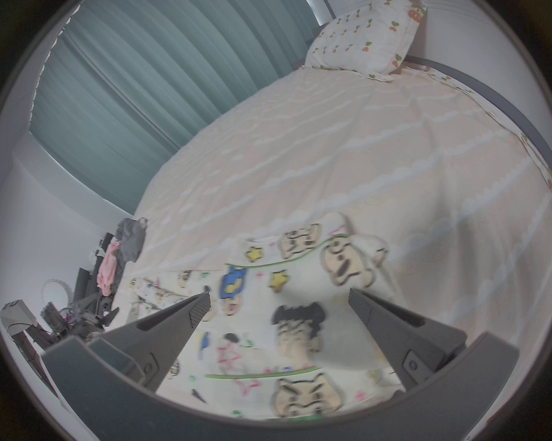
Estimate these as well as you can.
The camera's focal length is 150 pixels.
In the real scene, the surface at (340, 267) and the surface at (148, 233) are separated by 66.4 cm, point to point.
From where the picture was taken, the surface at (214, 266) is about 21.2 cm away.
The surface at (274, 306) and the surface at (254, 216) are 13.2 cm apart.
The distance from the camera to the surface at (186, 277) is 22.8 cm.
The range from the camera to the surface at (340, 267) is 10.4 cm.
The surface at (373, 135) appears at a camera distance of 17.9 cm.
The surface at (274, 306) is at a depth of 11.6 cm.
